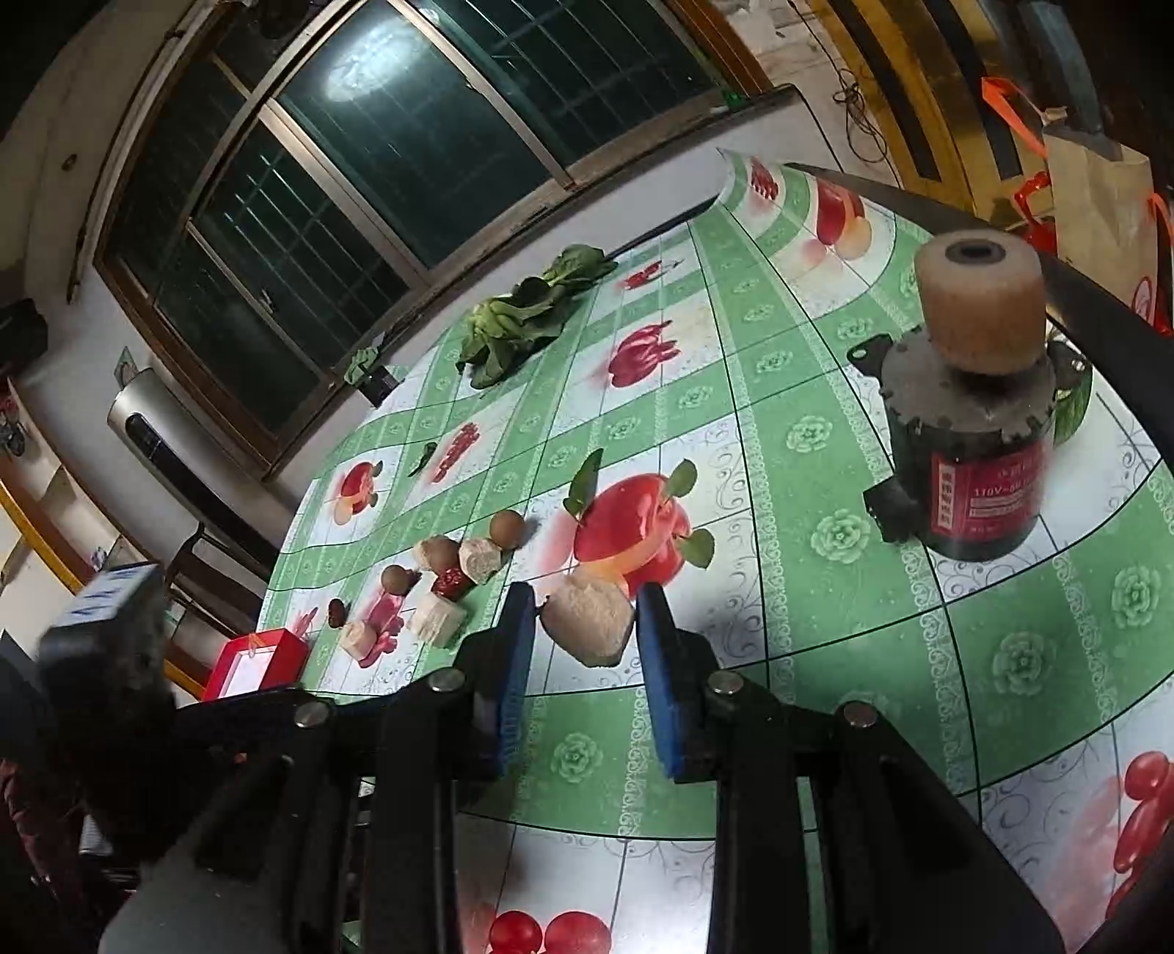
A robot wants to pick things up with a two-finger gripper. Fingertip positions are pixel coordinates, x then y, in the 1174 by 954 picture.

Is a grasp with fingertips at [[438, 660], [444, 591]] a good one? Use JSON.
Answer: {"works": false, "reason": "blocked"}

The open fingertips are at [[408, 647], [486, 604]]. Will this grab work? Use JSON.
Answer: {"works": true}

